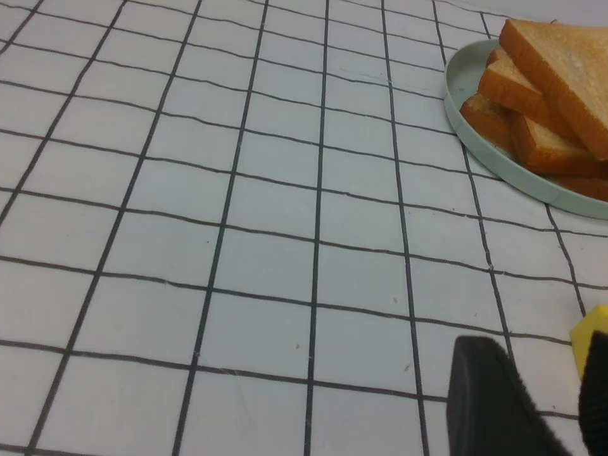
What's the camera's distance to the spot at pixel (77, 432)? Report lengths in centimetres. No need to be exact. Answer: Roughly 21 cm.
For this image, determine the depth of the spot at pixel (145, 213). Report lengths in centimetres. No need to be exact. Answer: The depth is 28 cm.
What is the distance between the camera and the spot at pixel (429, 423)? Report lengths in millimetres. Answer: Maybe 235 mm.
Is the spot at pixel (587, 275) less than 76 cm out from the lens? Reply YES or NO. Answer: YES
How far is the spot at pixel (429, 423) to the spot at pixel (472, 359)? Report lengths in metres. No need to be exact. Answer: About 0.15 m, straight-line.
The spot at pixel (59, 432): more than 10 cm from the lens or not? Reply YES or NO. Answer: YES
